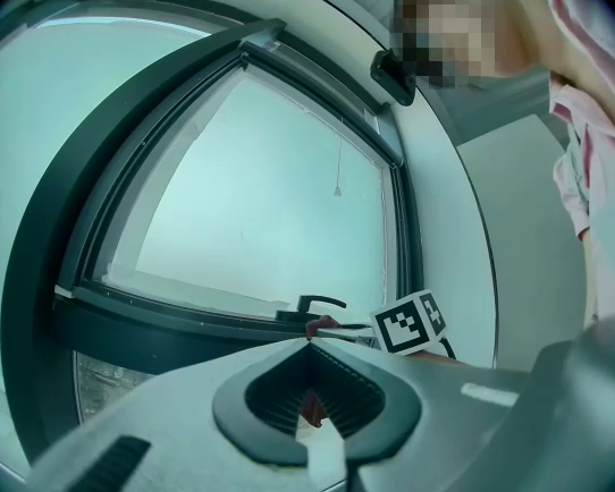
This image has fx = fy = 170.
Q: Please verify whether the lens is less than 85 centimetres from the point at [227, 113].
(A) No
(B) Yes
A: B
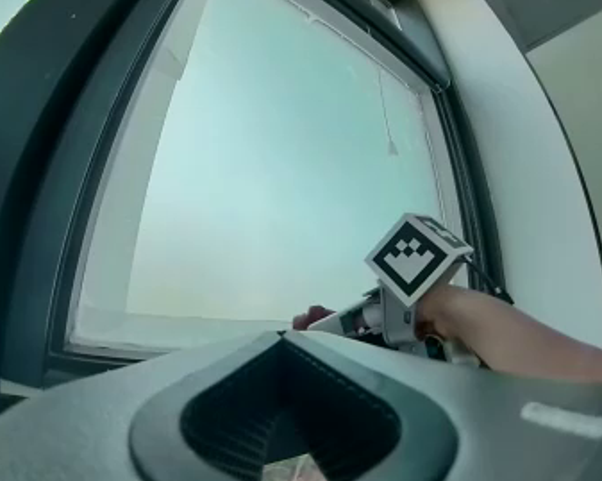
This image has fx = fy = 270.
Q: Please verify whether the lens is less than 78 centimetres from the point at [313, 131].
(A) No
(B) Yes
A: B
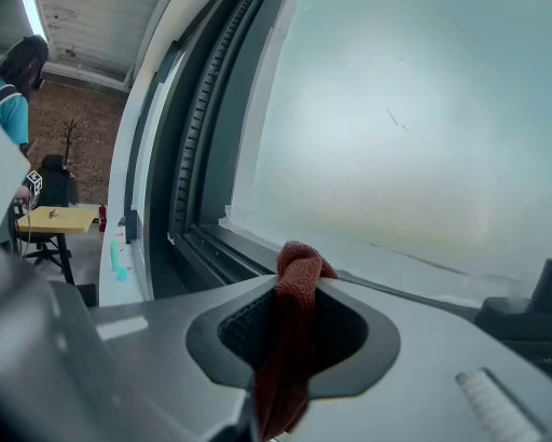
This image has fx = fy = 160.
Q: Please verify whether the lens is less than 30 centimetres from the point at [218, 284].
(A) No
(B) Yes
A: B
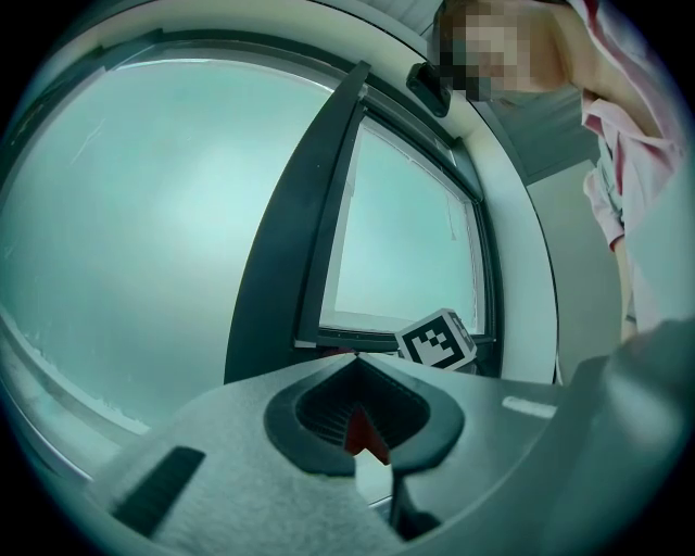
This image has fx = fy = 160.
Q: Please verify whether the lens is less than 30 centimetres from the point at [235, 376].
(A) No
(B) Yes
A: B
